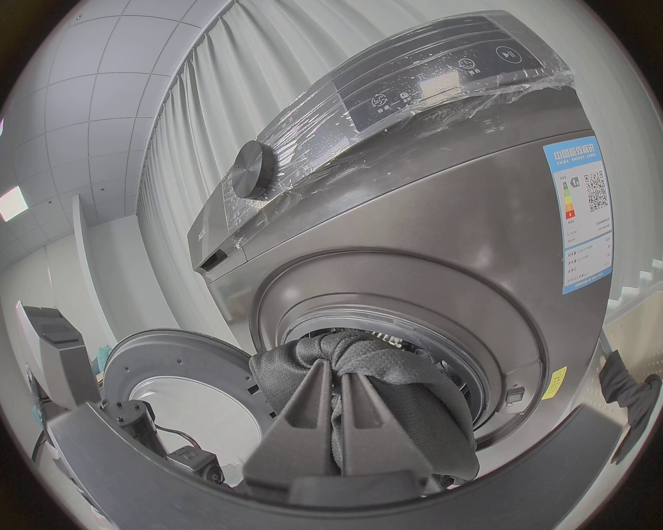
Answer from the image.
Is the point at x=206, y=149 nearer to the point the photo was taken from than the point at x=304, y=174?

no

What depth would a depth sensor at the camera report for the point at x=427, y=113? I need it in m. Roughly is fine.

0.08

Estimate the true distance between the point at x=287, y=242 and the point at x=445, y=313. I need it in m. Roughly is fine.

0.16

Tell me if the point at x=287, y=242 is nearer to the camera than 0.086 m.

no

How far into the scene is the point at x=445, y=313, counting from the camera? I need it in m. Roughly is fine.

0.14

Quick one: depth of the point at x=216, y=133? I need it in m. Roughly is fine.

0.84

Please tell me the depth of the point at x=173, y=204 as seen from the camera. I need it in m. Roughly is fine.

1.42

